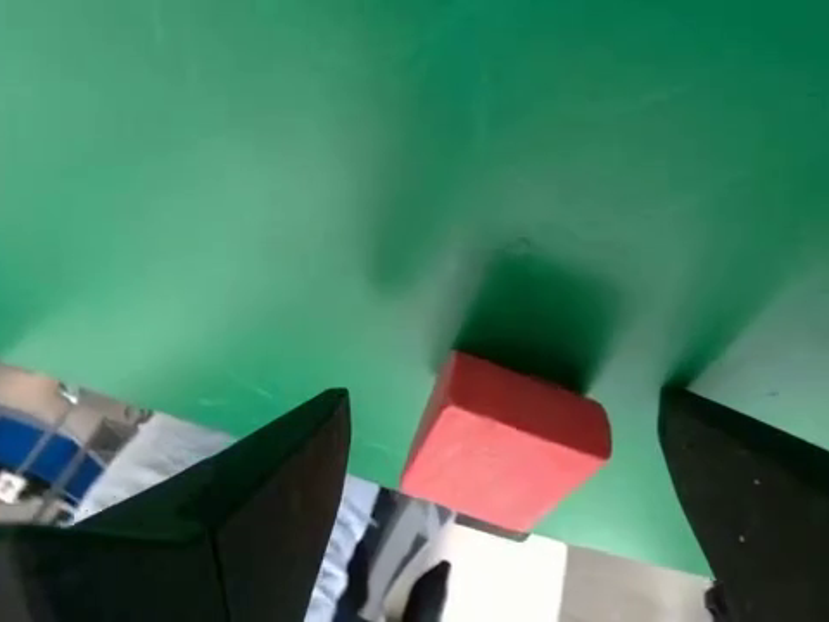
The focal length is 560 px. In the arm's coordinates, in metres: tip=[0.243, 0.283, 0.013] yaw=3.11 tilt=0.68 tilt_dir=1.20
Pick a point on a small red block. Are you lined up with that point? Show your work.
Small red block: pixel (506, 439)
Going straight down, the gripper lands at: (501, 407)
Gap right in the image ≈ 0.002 m
Gap up in the image ≈ 0.007 m, after correcting for the viewing angle (in raw pixels, the point is below the landing spot)
Image right, in the arm's axes = (cos(yaw), sin(yaw)) = (cos(3.11), sin(3.11)) = (-1.000, 0.032)
Image up, in the arm's axes = (-sin(yaw), cos(yaw)) = (-0.032, -1.000)
Move = gap right * image right + gap up * image up = 0.002 * (-1.000, 0.032) + 0.007 * (-0.032, -1.000) = (-0.002, -0.007) m
Goal = tip + move = (0.243, 0.283) + (-0.002, -0.007) = (0.241, 0.276) m
Length of the move = sqrt((-0.002)^2 + (-0.007)^2) = 0.007 m
Lined up (within 0.02 m)? 0.007 < 0.02, so yes
